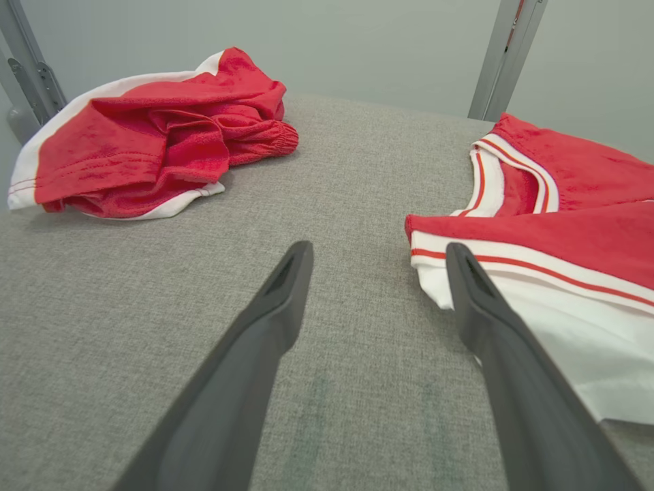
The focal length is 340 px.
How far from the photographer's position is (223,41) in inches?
26.39

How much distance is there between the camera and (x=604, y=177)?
0.22m

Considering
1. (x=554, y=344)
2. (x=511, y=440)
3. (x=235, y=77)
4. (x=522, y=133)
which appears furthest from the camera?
(x=235, y=77)

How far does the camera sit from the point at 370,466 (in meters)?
0.13

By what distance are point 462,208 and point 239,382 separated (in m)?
0.20

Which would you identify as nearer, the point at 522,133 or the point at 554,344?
the point at 554,344

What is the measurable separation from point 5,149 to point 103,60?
0.992ft

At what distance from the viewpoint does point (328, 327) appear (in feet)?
0.55

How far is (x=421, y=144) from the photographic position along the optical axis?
29.5 cm

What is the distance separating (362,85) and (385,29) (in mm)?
110

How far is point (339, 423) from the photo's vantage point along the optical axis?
13.8cm

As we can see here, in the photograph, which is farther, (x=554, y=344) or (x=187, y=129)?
(x=187, y=129)

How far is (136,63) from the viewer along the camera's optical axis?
2.454ft

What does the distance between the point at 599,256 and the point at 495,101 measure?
56.1cm

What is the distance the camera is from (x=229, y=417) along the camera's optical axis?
64 millimetres

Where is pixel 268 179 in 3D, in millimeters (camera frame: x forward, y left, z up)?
(251, 43, 49)

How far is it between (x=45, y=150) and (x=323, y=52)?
557mm

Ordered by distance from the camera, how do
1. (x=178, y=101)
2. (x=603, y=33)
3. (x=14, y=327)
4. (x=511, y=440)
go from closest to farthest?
(x=511, y=440) < (x=14, y=327) < (x=178, y=101) < (x=603, y=33)

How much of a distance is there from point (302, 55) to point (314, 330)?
2.106ft

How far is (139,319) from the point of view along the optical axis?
0.567ft

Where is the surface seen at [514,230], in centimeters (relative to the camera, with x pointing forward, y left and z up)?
(17.6, -10.6, 0.9)

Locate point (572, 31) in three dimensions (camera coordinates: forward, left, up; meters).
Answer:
(0.500, -0.423, 0.372)

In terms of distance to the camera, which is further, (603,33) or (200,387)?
(603,33)
